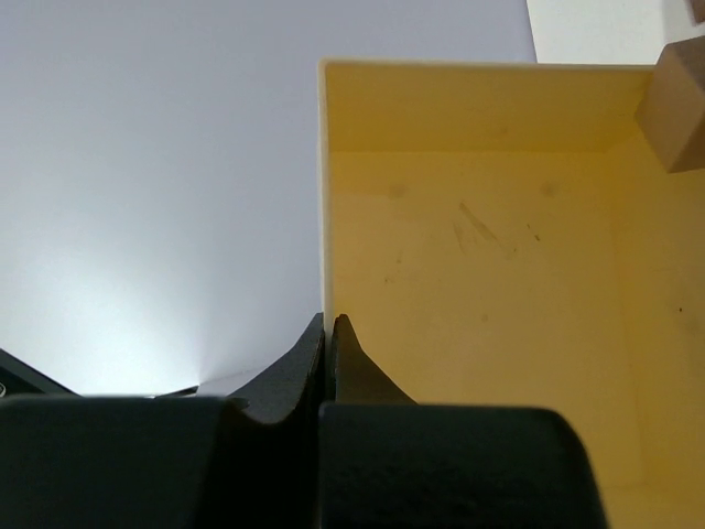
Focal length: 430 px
- shallower of the spot at (549, 154) and the spot at (174, 217): spot at (549, 154)
- the spot at (227, 92) distance to camera (cm): 54.5
- farther from viewpoint the spot at (94, 217) vs the spot at (464, 328): spot at (94, 217)
- farther item, the spot at (77, 475) vs the spot at (501, 252): spot at (501, 252)
